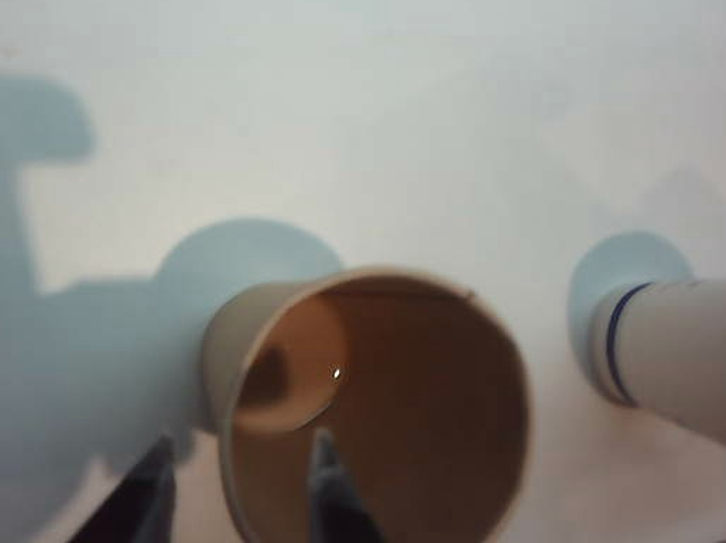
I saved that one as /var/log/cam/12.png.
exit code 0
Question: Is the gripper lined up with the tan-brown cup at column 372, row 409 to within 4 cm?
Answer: No.

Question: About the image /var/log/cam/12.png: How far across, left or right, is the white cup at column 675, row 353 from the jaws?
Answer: 14.0 cm to the right.

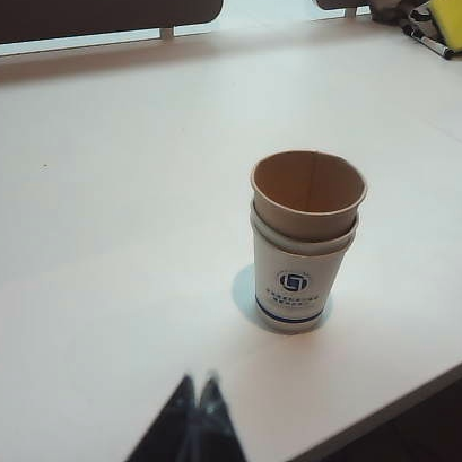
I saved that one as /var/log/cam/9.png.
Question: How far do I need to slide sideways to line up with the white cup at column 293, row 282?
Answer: 3.8 cm to the right.

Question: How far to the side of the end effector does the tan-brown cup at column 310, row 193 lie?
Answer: 5.2 cm to the right.

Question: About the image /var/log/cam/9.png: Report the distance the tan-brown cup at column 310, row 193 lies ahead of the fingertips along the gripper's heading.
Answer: 26.2 cm.

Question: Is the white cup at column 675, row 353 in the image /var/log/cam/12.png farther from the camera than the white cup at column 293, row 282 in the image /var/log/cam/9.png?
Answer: No.

